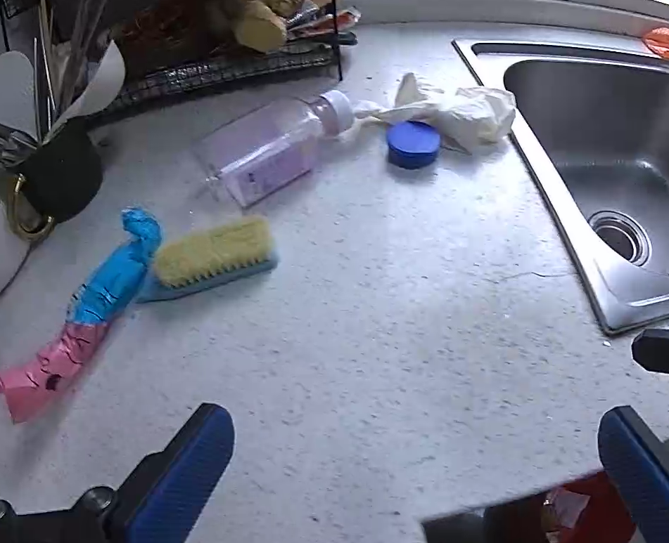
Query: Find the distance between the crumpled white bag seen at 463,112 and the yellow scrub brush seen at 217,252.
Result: 24.2 cm
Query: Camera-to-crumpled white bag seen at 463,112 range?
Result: 35.5 cm
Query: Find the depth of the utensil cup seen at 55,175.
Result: 32.8 cm
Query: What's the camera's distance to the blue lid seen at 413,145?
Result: 35.4 cm
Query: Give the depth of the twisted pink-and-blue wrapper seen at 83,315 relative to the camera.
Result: 27.3 cm
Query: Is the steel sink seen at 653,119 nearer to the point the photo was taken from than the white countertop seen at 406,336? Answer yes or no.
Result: no
